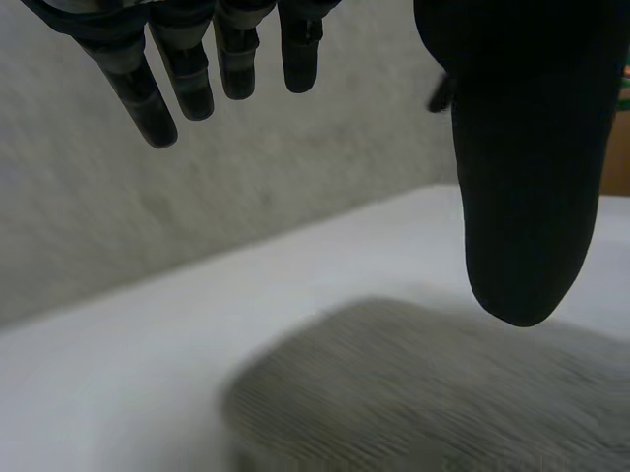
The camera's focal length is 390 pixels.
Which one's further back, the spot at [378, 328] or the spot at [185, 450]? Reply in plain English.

The spot at [378, 328] is farther.

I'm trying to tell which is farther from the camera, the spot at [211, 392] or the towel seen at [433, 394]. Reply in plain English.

Farther: the spot at [211, 392]

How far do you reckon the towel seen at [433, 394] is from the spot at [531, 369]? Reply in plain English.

My estimate is 76 mm.

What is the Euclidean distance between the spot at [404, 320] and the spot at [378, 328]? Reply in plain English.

That's roughly 28 mm.

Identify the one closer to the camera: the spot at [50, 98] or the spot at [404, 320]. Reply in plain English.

It's the spot at [404, 320].

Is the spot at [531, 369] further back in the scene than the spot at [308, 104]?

no

